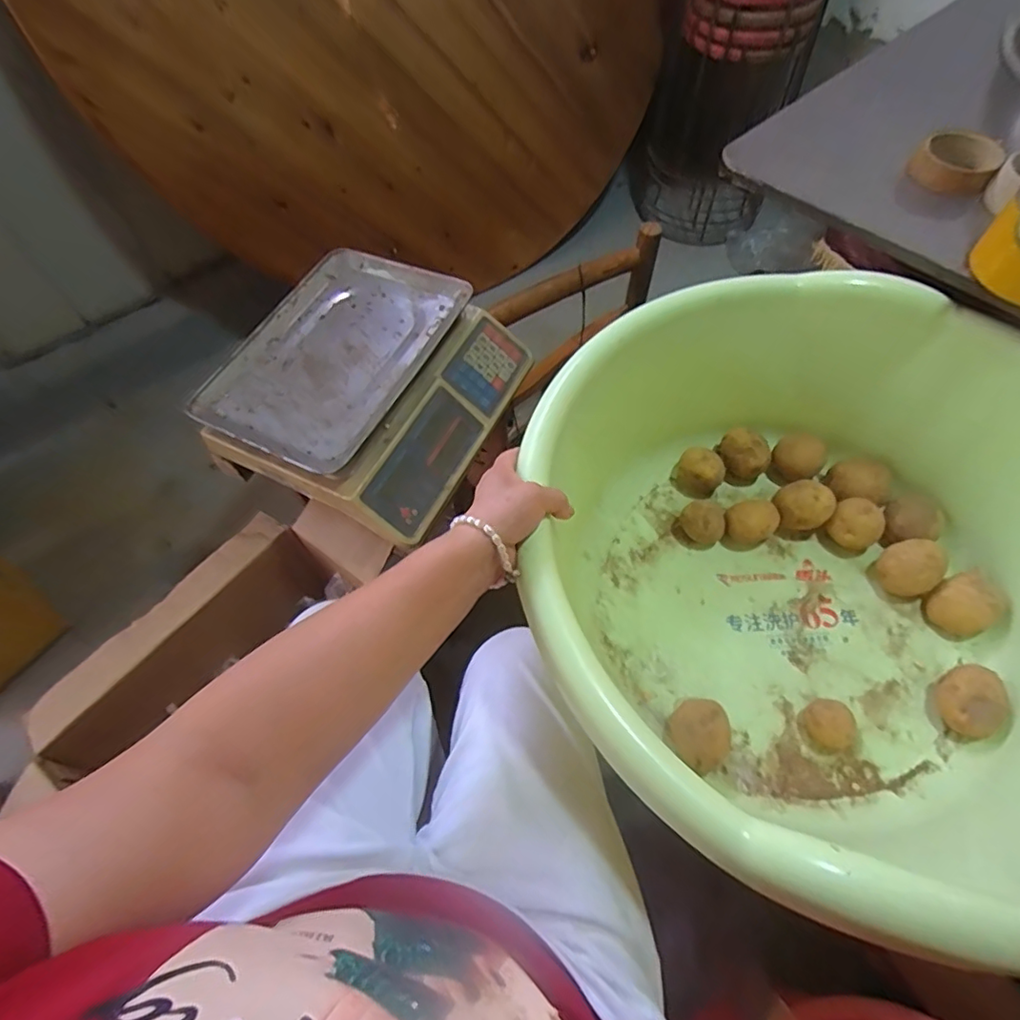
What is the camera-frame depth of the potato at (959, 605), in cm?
59.7
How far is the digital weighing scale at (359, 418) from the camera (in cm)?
72.4
